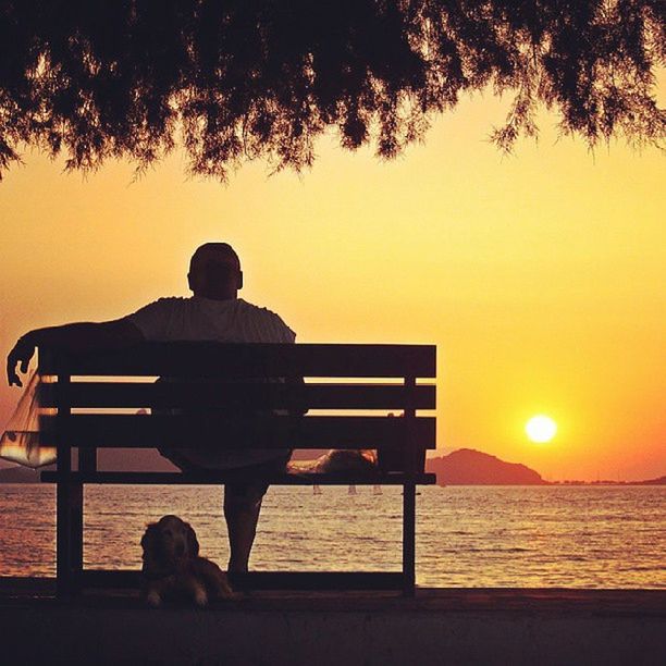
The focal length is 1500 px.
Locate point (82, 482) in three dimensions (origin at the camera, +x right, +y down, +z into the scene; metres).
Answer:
(-1.03, 0.62, 6.16)

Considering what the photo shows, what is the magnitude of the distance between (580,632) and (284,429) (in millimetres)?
1574

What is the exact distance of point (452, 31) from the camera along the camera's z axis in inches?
328

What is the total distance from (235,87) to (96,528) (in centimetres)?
6913

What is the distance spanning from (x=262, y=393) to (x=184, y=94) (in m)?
3.10

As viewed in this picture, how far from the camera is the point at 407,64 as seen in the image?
8297mm

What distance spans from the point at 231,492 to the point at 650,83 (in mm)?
3720

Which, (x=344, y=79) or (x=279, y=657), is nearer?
(x=279, y=657)

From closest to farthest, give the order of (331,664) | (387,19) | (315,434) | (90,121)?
(331,664)
(315,434)
(387,19)
(90,121)

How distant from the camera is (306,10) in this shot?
25.7ft

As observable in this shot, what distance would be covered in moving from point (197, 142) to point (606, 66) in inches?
108

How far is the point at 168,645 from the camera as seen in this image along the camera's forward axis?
5.23 metres

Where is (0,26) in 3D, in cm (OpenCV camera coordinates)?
(-185, -170, 832)

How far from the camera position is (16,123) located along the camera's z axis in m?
9.64

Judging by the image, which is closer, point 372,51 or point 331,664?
point 331,664

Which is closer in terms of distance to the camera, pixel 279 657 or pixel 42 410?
pixel 279 657

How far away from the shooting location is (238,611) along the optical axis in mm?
5273

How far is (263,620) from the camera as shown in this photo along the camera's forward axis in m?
5.25

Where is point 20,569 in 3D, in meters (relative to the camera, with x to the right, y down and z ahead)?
(-10.22, 7.73, 48.94)

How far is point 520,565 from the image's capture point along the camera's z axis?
55438 millimetres

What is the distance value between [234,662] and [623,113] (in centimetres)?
453

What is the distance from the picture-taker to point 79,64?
8.62 meters

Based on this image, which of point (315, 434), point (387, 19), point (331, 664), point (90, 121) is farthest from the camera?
point (90, 121)
